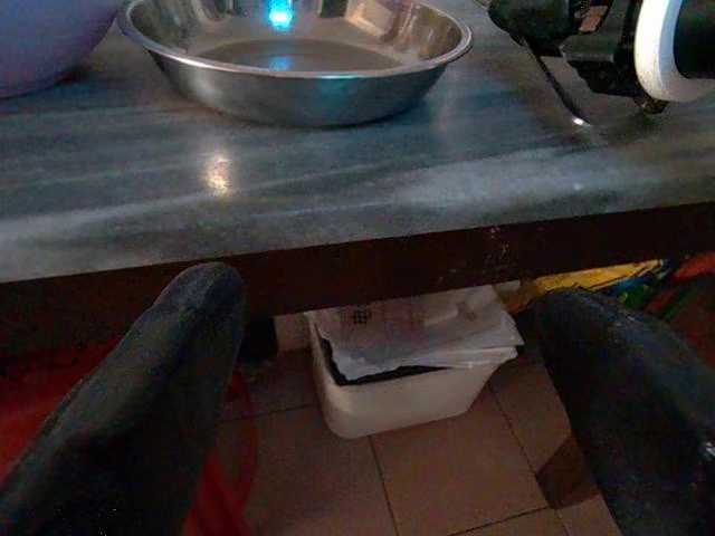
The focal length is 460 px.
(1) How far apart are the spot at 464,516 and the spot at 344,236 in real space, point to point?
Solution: approx. 76.1 centimeters
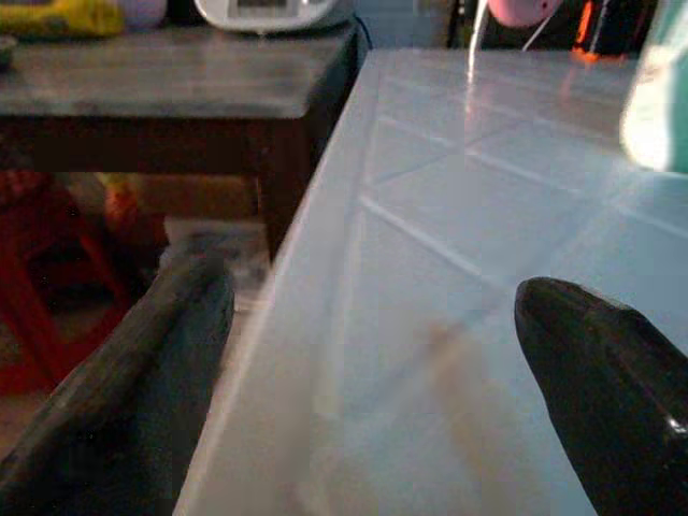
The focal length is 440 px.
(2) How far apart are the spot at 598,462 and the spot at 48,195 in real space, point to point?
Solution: approx. 104.2 centimeters
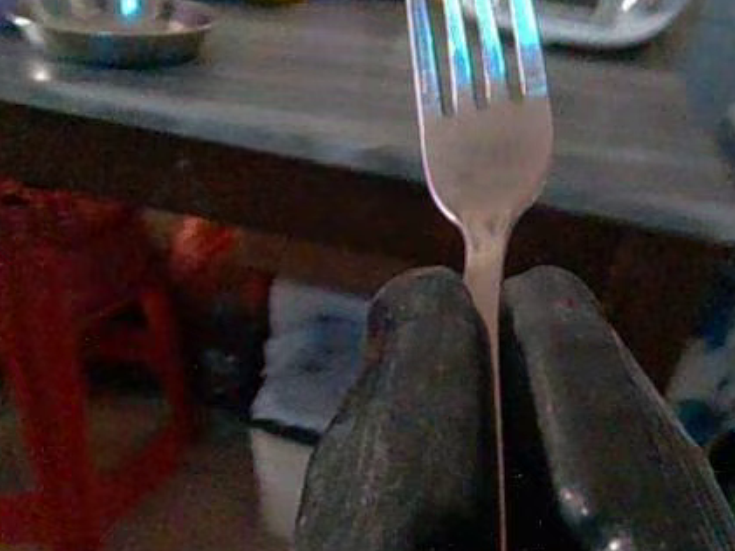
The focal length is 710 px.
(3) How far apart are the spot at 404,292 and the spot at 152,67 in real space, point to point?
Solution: approx. 51.5 centimeters
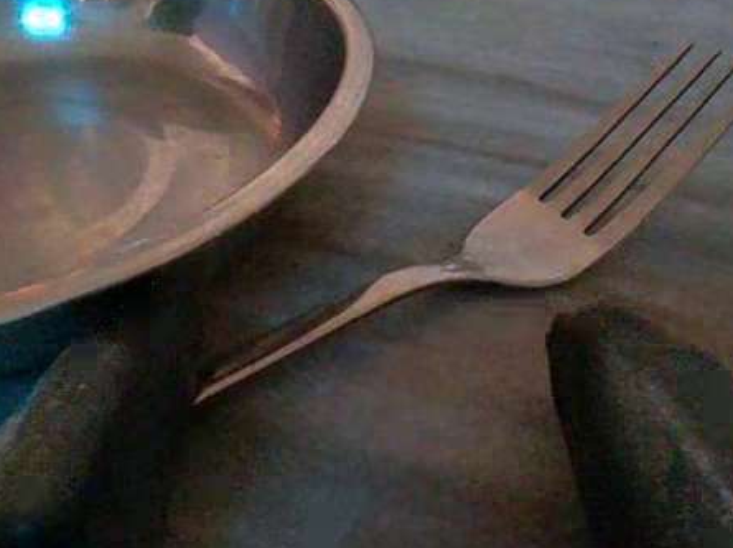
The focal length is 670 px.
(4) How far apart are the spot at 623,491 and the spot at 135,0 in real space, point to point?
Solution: approx. 16.4 centimeters
